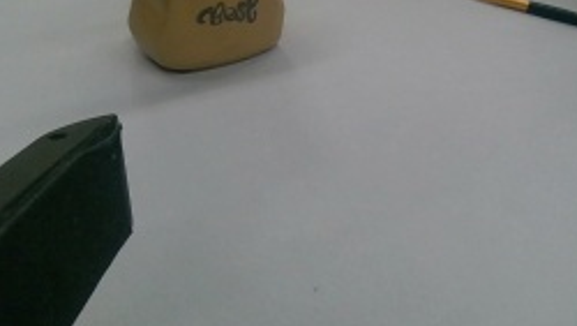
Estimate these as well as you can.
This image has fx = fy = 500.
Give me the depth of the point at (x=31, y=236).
68 millimetres.
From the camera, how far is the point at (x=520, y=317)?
166 millimetres.
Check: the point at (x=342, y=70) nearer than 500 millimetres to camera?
Yes.
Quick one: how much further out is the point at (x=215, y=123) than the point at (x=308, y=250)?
53 millimetres.
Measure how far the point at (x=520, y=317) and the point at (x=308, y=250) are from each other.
75 millimetres.
